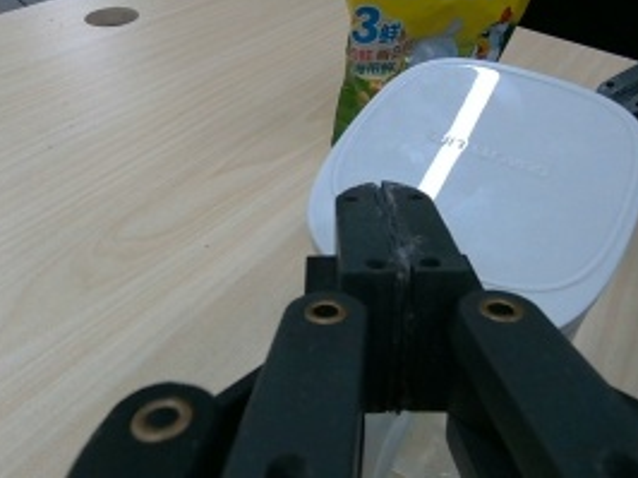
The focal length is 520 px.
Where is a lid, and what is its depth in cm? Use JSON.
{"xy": [524, 152], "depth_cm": 14.2}
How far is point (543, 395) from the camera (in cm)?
5.5
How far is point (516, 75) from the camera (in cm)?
16.8
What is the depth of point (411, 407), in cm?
8.2
